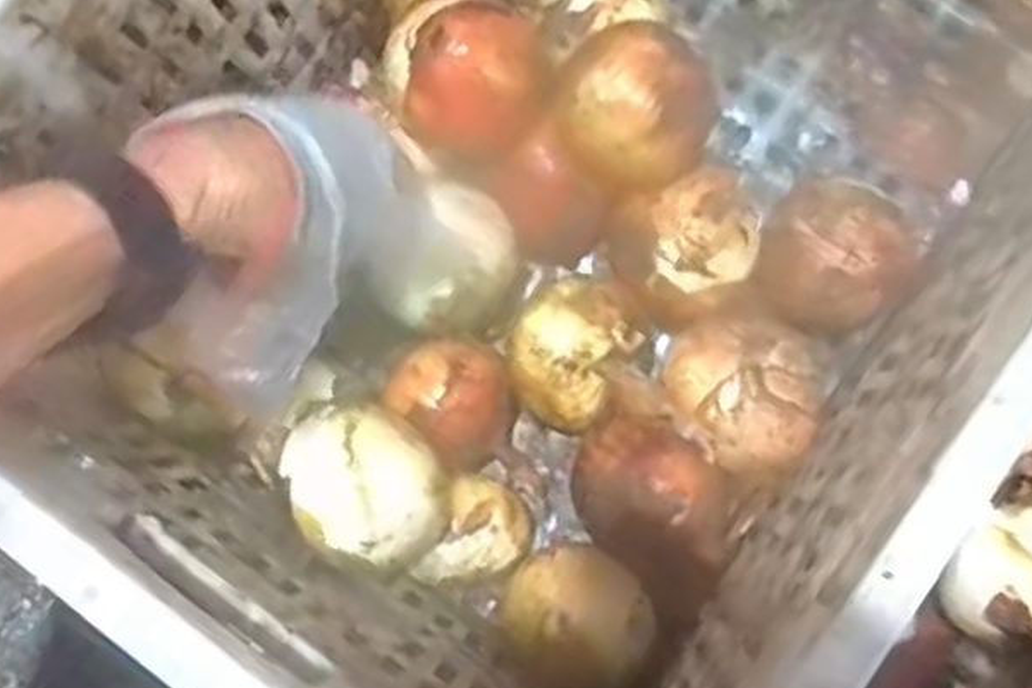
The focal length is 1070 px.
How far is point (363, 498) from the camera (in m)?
0.460
